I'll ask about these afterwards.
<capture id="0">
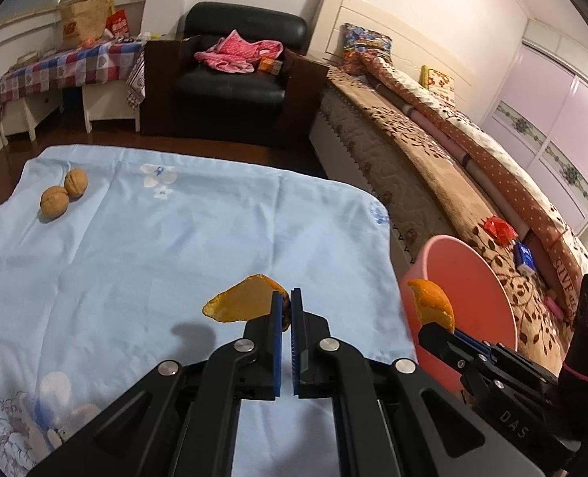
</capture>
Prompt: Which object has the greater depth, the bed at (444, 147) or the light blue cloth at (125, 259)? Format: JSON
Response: {"estimate": "bed"}

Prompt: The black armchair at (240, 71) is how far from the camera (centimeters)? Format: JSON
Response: {"estimate_cm": 102.9}

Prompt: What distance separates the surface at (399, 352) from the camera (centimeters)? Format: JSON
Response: {"estimate_cm": 20.2}

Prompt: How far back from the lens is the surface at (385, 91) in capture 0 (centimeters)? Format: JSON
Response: {"estimate_cm": 104.6}

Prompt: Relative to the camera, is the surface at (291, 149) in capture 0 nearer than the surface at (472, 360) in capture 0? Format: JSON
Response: {"estimate": false}

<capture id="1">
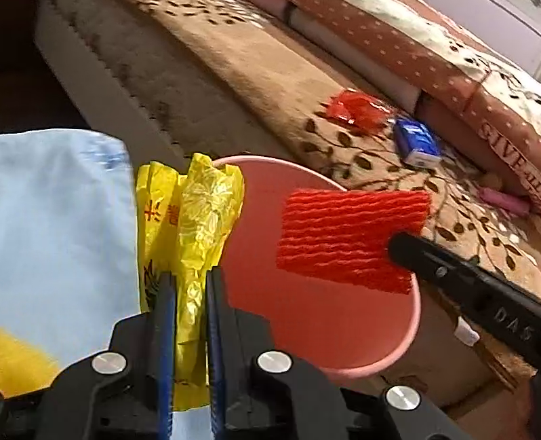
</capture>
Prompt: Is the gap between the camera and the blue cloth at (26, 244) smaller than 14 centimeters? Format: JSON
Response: {"estimate": false}

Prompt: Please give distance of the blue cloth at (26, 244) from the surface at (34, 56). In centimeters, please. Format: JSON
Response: {"estimate_cm": 118.8}

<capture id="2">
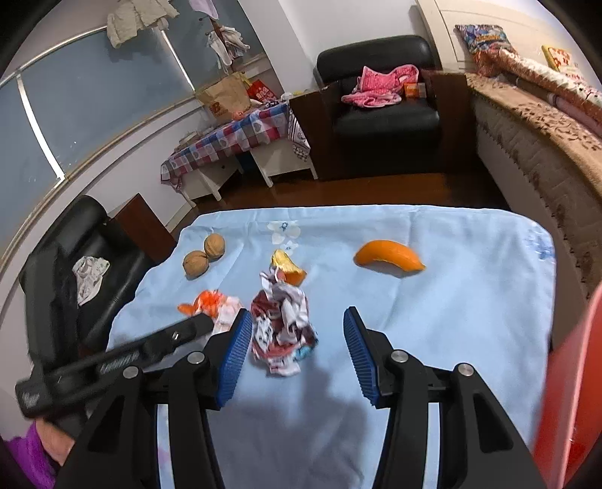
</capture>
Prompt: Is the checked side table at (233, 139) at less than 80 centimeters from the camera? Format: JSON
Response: {"estimate": false}

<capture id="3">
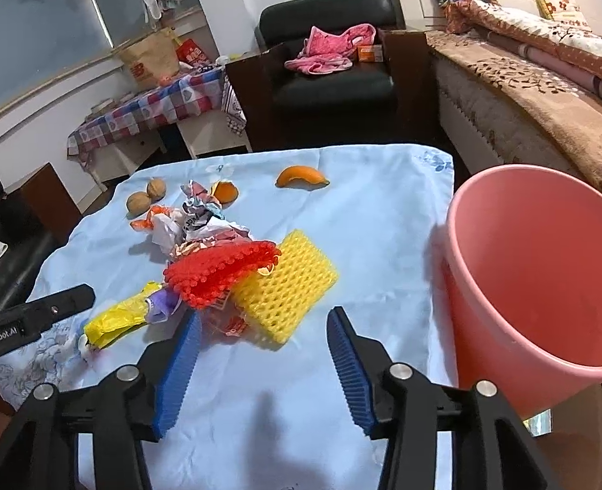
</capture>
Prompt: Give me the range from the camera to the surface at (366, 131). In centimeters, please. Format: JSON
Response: {"estimate_cm": 128.8}

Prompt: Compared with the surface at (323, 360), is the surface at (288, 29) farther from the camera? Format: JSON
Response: {"estimate": true}

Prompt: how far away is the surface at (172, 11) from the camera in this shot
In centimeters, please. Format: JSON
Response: {"estimate_cm": 146.8}

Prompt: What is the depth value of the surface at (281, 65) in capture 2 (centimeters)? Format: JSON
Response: {"estimate_cm": 132.1}

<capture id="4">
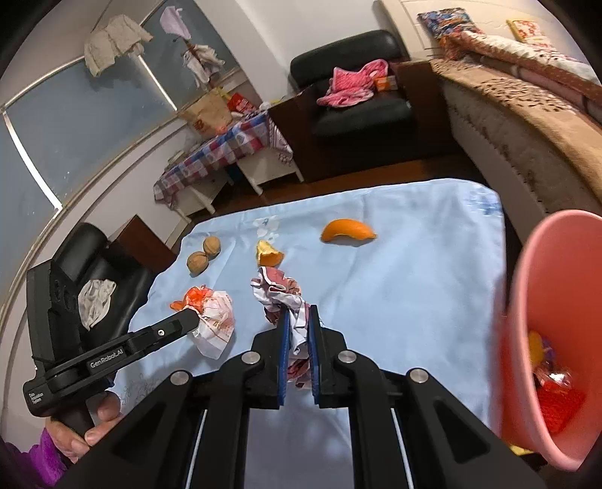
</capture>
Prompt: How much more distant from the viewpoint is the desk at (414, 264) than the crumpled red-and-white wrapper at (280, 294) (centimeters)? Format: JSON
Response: {"estimate_cm": 8.1}

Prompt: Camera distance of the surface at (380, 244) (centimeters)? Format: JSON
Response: {"estimate_cm": 23.5}

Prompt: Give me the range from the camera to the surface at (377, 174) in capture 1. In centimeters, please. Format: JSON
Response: {"estimate_cm": 52.0}

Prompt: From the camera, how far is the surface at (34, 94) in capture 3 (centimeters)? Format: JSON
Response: {"estimate_cm": 118.7}

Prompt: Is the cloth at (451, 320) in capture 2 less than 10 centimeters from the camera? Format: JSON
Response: {"estimate": false}

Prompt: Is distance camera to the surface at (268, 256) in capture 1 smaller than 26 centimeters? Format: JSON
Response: {"estimate": false}

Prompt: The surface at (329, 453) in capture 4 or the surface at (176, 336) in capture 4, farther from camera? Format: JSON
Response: {"estimate": "surface at (176, 336) in capture 4"}

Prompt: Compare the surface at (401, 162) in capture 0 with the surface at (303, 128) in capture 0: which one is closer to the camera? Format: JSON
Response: {"estimate": "surface at (401, 162) in capture 0"}

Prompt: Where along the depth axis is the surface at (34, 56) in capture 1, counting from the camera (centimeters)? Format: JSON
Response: {"estimate_cm": 113.1}

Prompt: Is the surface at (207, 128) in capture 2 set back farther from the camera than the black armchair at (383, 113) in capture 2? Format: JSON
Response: {"estimate": true}

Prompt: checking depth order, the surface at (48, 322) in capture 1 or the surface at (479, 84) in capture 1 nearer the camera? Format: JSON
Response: {"estimate": "surface at (48, 322) in capture 1"}

